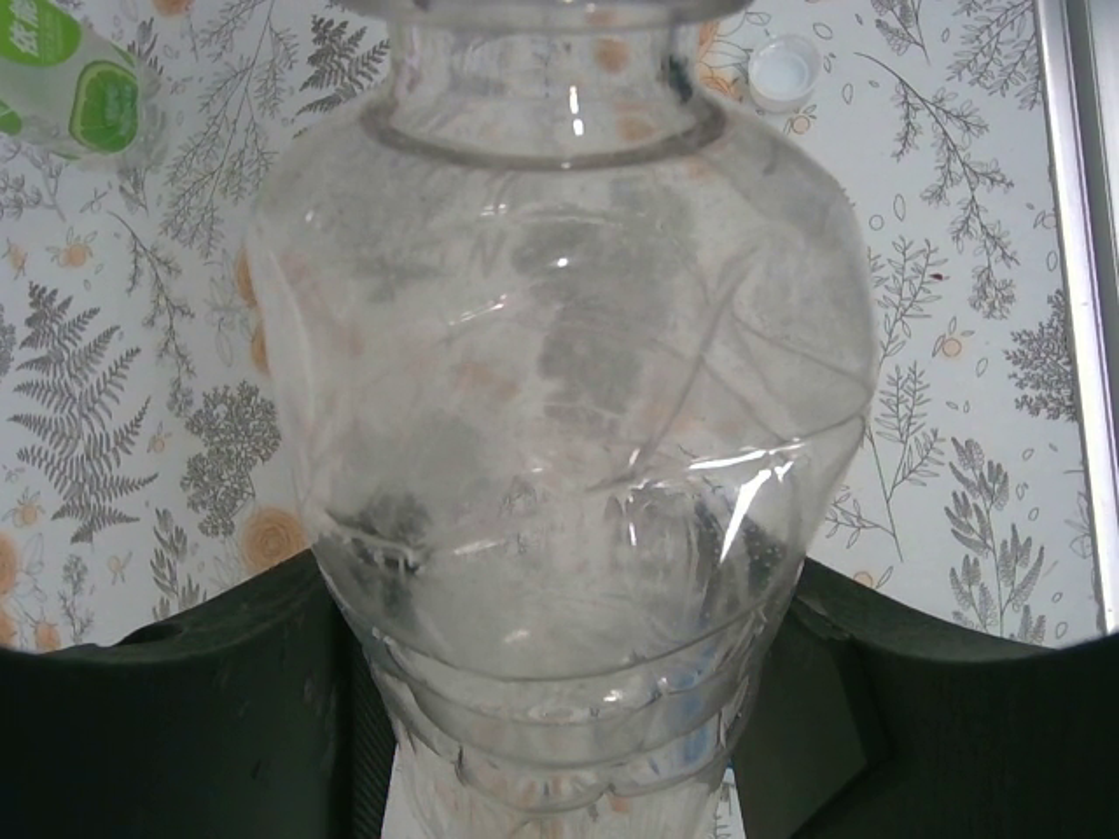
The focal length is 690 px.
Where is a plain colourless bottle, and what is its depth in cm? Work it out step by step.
Pixel: (560, 402)
Opposite edges: (282, 421), (866, 421)
Apparent size = 866 - 282 = 584 px
True size ≈ 28.6 cm
Depth = focal length · true size / apparent size = 690 · 28.6 / 584 = 33.8 cm
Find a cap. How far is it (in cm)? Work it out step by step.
Pixel: (785, 72)
Opposite edges: (784, 35), (784, 112)
Apparent size = 112 - 35 = 77 px
True size ≈ 3.6 cm
Depth = focal length · true size / apparent size = 690 · 3.6 / 77 = 32.3 cm
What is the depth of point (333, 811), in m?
0.094
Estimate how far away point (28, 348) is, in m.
0.404
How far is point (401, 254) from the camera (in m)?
0.345
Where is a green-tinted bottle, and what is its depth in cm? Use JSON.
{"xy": [70, 90], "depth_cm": 32.4}
